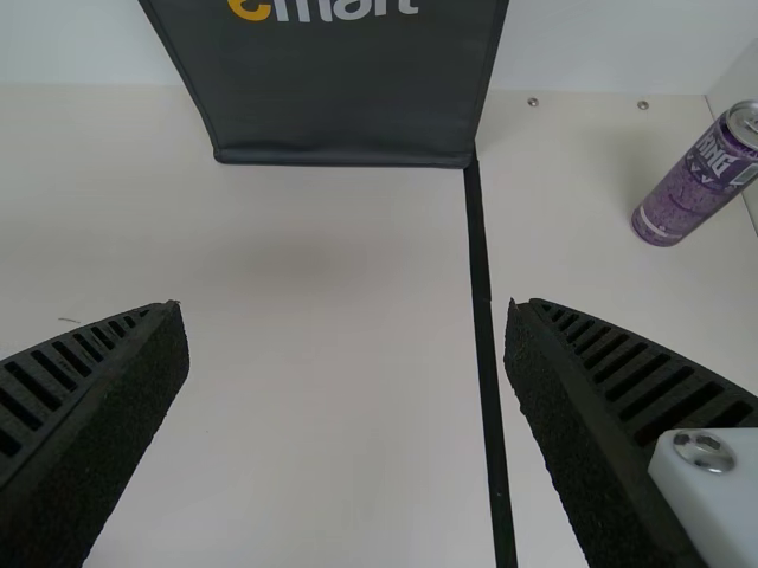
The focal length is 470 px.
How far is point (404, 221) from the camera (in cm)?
50.9
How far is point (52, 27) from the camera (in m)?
0.523
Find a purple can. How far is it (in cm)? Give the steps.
Location: (700, 178)
Endpoints: (683, 155), (732, 199)
Size in the image = √((732 − 683)² + (199 − 155)²) = 66 px
Actual size ≈ 5.8 cm
Distance = focal length × actual size / size in the image = 470 × 5.8 / 66 = 41.3 cm
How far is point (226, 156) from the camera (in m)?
0.532
